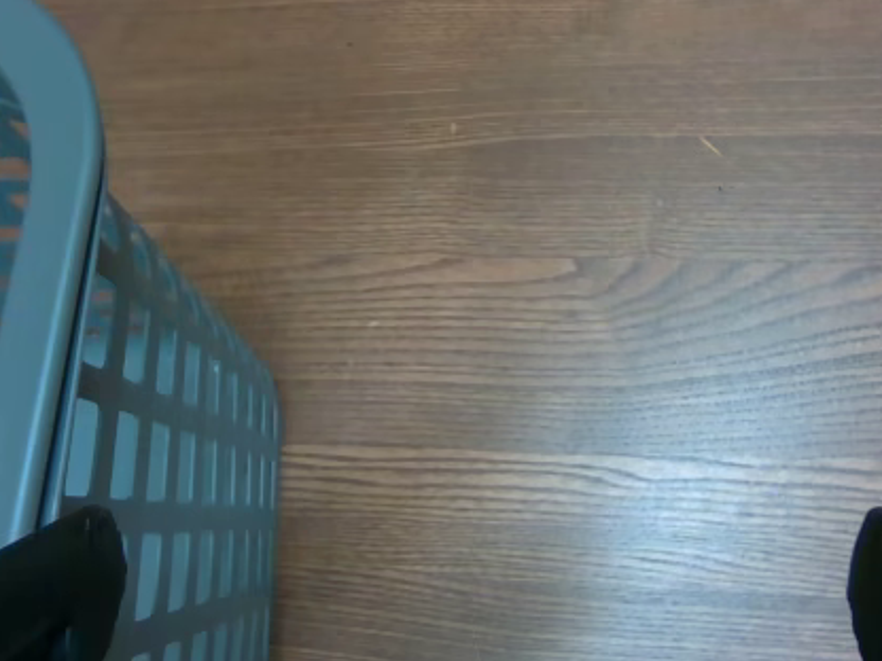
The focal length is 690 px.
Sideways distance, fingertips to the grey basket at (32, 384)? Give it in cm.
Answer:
left 9.6 cm
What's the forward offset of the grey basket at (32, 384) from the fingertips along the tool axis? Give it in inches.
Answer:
2.2 in
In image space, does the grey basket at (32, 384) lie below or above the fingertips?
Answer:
above
